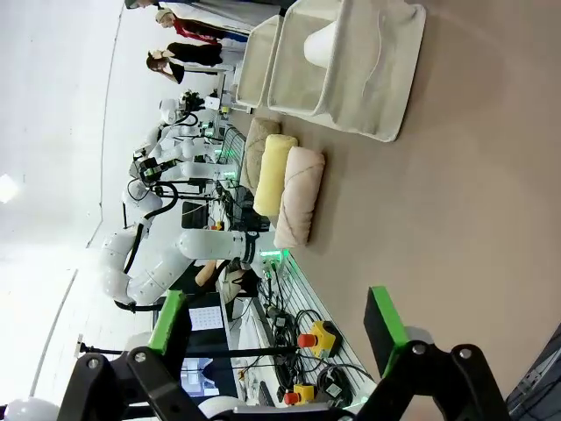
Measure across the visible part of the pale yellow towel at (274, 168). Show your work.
True size ≈ 21.2 cm
Endpoints: (262, 214), (283, 135)
Size in the image = √((283 − 262)² + (214 − 135)²) = 82 px
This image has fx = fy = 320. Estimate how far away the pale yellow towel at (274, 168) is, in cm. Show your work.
Distance = focal length × true size ÷ size in the image = 320 × 21.2 ÷ 82 = 82.7 cm
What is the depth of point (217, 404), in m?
0.49
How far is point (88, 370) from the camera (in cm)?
7.9
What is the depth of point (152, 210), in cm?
123.1
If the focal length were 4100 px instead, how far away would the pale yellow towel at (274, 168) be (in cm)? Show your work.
Distance = focal length × true size ÷ size in the image = 4100 × 21.2 ÷ 82 = 1060.0 cm
